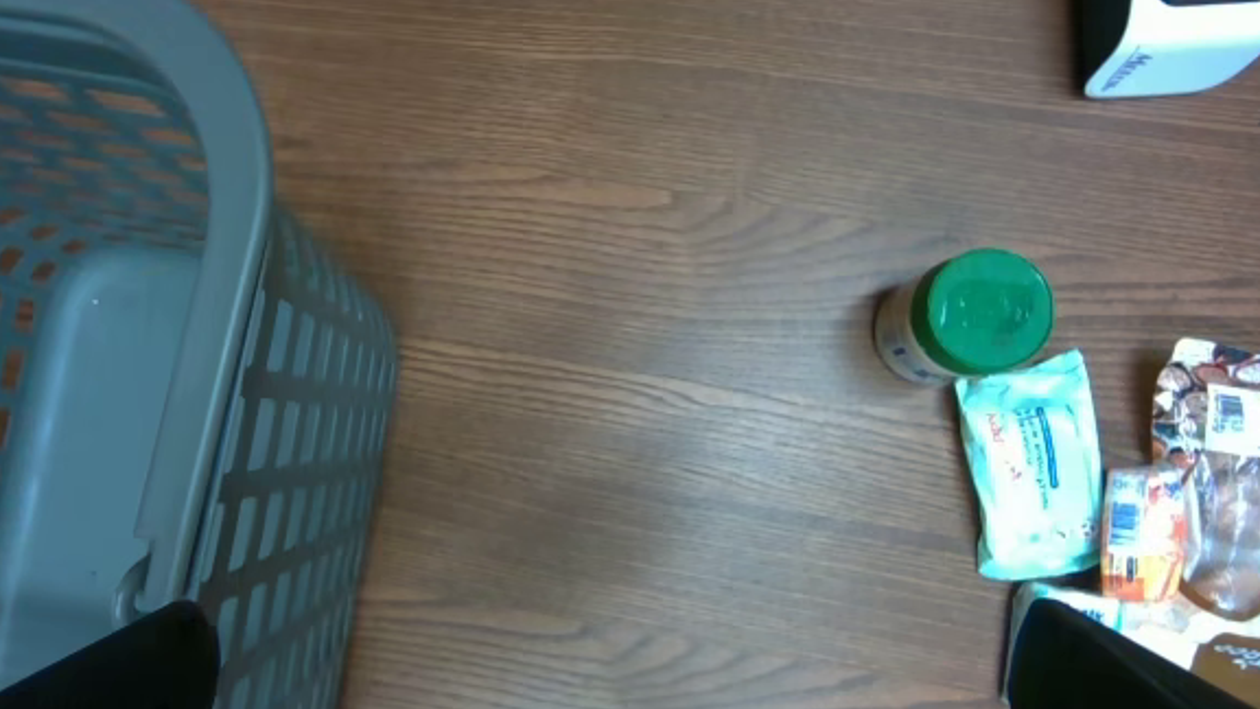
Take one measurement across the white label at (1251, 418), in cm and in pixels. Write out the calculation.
True size ~ 3.7 cm
Endpoints: (1246, 456), (1255, 393)
Size in the image = sqrt((1255 - 1246)**2 + (456 - 393)**2) = 64 px
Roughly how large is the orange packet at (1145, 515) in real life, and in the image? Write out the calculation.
True size ~ 7.6 cm
Endpoints: (1145, 467), (1145, 600)
Size in the image = 600 - 467 = 133 px
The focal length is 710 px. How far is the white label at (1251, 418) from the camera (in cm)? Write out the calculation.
Depth = focal length * true size / size in the image = 710 * 3.7 / 64 = 41.0 cm
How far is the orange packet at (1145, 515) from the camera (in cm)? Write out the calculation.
Depth = focal length * true size / size in the image = 710 * 7.6 / 133 = 40.6 cm
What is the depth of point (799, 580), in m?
0.447
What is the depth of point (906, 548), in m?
0.445
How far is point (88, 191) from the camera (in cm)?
35.7
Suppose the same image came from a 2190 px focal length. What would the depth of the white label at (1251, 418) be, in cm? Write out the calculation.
Depth = focal length * true size / size in the image = 2190 * 3.7 / 64 = 126.6 cm
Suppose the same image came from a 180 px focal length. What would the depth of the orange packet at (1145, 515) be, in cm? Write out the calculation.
Depth = focal length * true size / size in the image = 180 * 7.6 / 133 = 10.3 cm
